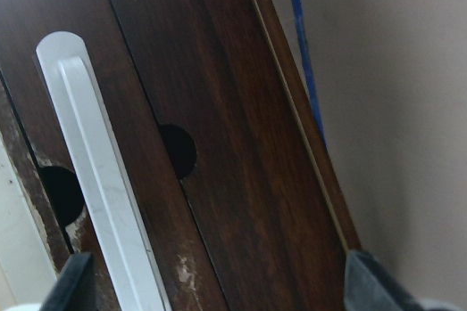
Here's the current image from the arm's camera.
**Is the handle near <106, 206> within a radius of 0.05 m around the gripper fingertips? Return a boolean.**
False

